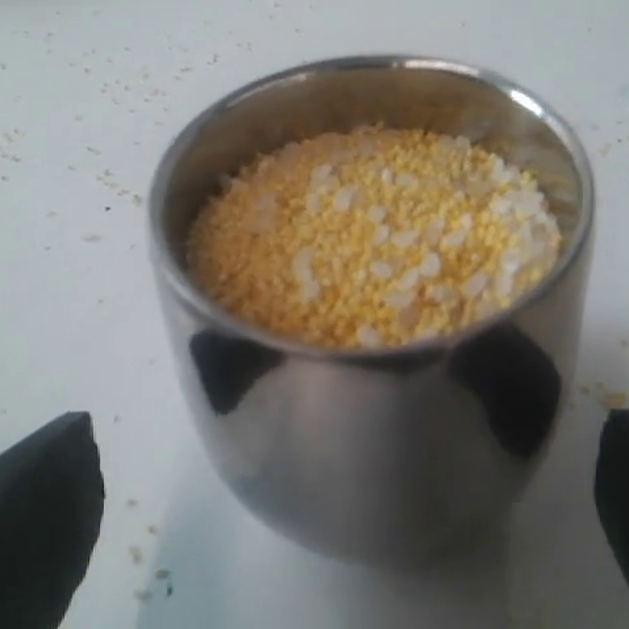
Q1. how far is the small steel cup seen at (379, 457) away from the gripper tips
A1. ~2.9 cm

